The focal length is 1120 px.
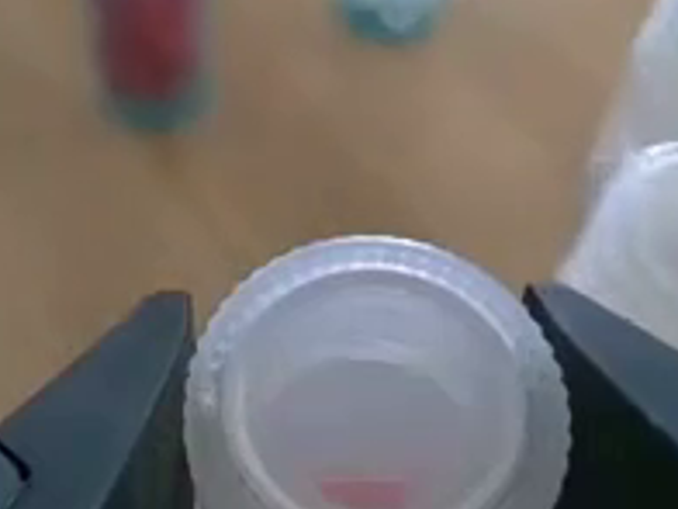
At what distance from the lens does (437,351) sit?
0.303 ft

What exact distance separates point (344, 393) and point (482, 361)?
0.01 meters

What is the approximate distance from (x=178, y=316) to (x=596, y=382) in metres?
0.04

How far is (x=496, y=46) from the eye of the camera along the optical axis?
0.23 m

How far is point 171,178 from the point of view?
205 mm

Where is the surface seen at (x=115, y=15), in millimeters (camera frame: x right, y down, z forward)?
(-39, -41, 189)

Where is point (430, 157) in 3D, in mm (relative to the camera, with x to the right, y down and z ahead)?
(17, -19, 213)

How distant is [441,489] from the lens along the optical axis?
8.9 cm

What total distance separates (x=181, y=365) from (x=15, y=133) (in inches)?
5.22

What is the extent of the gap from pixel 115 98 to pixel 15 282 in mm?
41

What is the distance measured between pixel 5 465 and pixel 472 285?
0.04m

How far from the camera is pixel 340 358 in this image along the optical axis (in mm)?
92

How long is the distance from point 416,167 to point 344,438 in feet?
0.41

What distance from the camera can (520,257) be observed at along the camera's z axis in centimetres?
20.2

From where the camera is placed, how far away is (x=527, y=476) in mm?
90

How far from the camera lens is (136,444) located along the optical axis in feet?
0.24

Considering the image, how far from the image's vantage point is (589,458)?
8.8 cm

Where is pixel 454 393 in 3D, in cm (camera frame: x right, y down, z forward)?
(0.9, 1.1, 9.1)
